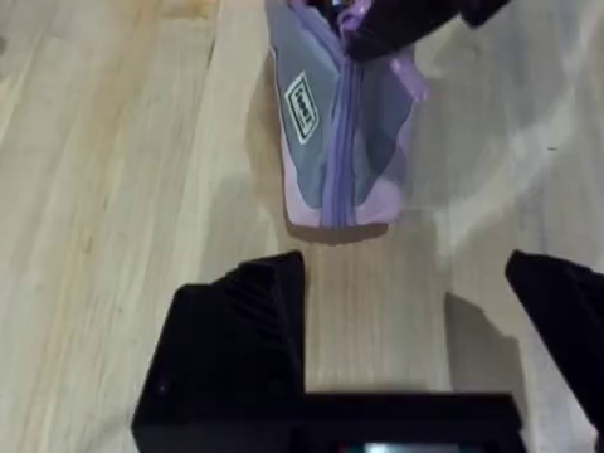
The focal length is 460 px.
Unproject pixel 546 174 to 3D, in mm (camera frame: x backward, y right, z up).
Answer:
(-326, 174, 37)

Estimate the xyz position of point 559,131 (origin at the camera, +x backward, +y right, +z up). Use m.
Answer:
(-0.340, 0.191, 0.070)

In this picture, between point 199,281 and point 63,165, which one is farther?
point 63,165

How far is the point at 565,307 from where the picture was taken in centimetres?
16.9

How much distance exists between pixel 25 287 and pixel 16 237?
3.7 centimetres

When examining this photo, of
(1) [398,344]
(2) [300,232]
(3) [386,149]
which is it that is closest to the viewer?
(3) [386,149]

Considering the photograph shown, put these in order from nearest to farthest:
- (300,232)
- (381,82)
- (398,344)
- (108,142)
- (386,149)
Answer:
(381,82)
(386,149)
(398,344)
(300,232)
(108,142)

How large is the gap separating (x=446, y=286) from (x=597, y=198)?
0.425ft

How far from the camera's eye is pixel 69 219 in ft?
1.015

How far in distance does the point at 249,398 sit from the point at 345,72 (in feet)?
0.512

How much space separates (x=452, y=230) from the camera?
0.308 meters

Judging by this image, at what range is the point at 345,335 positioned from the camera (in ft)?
0.922

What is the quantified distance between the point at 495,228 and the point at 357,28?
0.599 ft

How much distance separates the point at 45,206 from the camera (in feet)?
1.026

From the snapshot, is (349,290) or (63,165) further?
(63,165)

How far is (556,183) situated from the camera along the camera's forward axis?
0.323m

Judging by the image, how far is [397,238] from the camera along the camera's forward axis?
1.004 feet

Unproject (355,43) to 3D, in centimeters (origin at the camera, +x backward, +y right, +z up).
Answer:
(-18.9, 2.2, 7.5)

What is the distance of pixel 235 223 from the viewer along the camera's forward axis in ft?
1.014

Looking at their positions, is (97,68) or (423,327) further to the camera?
(97,68)

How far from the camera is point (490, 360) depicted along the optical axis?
276 millimetres

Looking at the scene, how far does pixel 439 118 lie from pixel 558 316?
206mm
